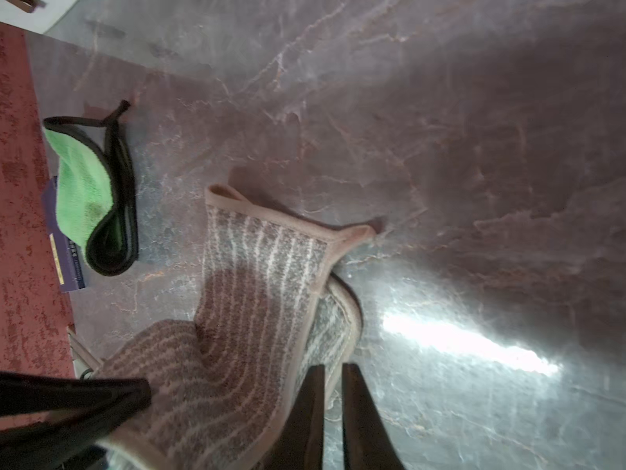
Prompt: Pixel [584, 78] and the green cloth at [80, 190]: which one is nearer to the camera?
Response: It's pixel [584, 78].

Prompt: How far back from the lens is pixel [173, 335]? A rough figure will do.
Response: It's roughly 19 centimeters from the lens.

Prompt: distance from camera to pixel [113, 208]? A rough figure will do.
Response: I'd say 30 centimeters.

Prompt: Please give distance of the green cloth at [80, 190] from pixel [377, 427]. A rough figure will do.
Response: Looks like 42 centimeters.

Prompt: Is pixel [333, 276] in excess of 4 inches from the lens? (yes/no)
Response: yes

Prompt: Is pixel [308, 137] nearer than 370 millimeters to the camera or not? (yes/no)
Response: yes

